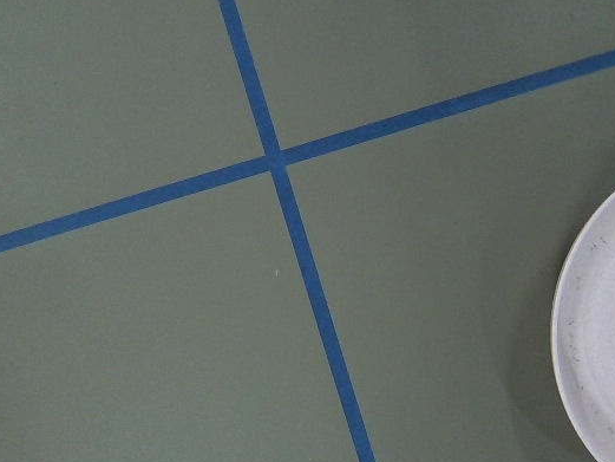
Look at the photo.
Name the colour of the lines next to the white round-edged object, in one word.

Blue

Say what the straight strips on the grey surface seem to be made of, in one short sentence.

They seem to be made of adhesive tape.

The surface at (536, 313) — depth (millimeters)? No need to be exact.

346 millimeters

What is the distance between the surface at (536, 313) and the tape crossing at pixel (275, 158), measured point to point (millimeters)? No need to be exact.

193 millimeters

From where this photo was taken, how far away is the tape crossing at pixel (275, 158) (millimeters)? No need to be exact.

346 millimeters

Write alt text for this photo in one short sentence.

Two blue lines cross on a plain grey surface, with part of a white round-edged object at the right.

